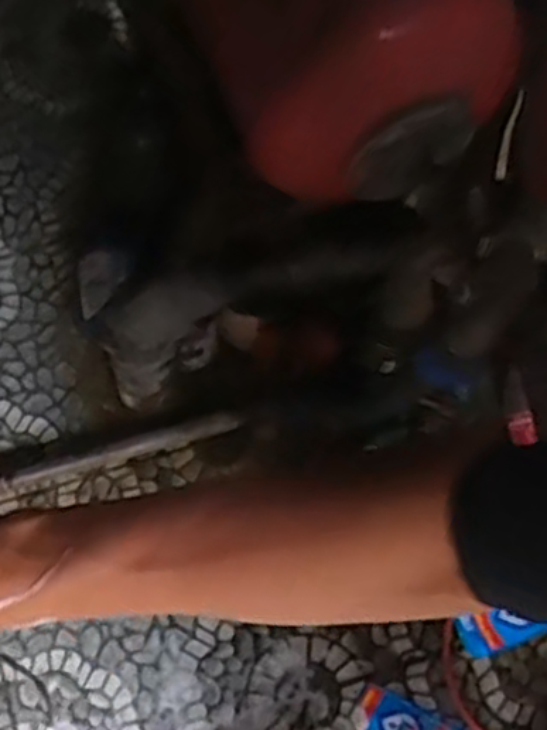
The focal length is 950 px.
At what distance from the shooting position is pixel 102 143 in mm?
1551

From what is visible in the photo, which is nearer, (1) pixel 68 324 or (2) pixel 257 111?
(2) pixel 257 111

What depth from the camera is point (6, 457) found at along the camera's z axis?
1.40 meters

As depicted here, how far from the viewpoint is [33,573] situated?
455 millimetres

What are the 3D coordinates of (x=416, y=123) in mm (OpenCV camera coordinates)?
(142, -241, 1012)

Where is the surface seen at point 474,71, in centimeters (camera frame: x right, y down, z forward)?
(20.9, -30.6, 106.6)

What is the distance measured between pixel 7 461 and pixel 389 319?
59.4 centimetres

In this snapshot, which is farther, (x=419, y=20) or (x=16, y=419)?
(x=16, y=419)

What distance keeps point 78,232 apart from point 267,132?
0.46 metres

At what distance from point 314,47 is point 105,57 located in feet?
2.44

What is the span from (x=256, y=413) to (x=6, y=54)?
0.81 metres

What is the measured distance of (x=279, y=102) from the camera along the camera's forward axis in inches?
44.46

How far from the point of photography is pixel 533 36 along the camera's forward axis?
1.03 meters

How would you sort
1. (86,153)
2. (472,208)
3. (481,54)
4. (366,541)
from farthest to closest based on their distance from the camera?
(86,153), (481,54), (472,208), (366,541)

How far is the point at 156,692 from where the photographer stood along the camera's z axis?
1274mm

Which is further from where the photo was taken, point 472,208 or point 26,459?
point 26,459

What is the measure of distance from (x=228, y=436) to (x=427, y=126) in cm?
59.3

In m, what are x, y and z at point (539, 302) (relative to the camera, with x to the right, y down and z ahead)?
(0.241, -0.055, 0.908)

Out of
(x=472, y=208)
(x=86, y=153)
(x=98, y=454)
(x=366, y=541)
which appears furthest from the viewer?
(x=86, y=153)

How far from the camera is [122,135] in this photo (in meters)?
1.48

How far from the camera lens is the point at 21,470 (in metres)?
1.38

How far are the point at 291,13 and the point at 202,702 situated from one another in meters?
0.86

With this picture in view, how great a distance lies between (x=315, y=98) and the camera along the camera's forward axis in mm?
1117
